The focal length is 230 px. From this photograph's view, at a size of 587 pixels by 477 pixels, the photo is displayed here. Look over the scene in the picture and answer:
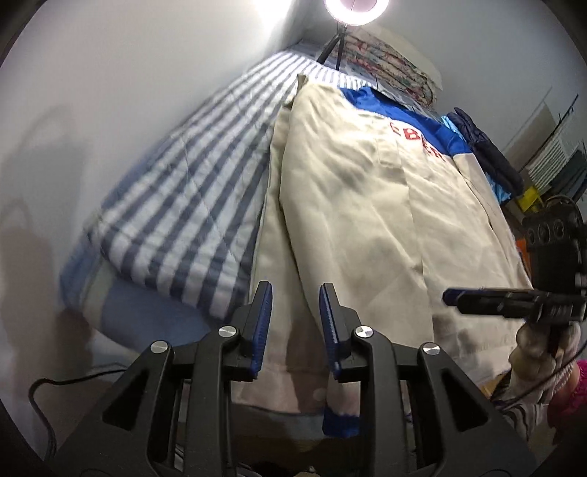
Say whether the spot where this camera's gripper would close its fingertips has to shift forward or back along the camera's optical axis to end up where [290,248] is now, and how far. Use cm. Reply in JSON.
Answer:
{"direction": "forward", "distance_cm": 5.3}

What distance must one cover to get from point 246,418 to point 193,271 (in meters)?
0.115

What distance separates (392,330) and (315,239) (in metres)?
0.092

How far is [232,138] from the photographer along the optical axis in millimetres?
254

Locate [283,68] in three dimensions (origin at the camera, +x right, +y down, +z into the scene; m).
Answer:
(-0.026, -0.431, 0.484)

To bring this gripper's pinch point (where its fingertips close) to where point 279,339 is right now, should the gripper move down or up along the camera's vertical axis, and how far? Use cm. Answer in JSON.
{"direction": "down", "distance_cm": 4.2}

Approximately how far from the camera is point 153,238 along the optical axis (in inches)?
6.03

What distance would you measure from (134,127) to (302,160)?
0.602 ft

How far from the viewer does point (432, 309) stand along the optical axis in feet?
0.706

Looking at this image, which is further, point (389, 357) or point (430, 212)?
point (430, 212)

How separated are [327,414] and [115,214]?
9.17 inches

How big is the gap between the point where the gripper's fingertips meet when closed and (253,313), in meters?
0.043

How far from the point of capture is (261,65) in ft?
1.484

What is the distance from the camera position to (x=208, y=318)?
0.484ft

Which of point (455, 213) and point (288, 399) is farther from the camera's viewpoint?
point (455, 213)

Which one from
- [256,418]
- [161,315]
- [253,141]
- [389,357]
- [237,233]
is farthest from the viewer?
[253,141]

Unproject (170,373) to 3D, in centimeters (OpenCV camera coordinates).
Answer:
(-4.1, 4.7, 5.6)

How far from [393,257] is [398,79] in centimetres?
134.7

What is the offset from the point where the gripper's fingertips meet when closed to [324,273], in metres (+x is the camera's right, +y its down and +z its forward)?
(0.023, -0.004, 0.030)

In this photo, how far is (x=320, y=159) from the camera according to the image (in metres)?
0.238

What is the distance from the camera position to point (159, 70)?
165 mm

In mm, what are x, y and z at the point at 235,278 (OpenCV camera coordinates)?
(-42, 34, 160)

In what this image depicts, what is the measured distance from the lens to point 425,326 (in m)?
0.145

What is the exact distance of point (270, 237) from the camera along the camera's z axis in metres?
0.186

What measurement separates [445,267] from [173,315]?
32.9cm

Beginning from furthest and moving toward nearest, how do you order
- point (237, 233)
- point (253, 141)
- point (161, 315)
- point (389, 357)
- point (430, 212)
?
point (430, 212) > point (253, 141) > point (237, 233) > point (161, 315) > point (389, 357)
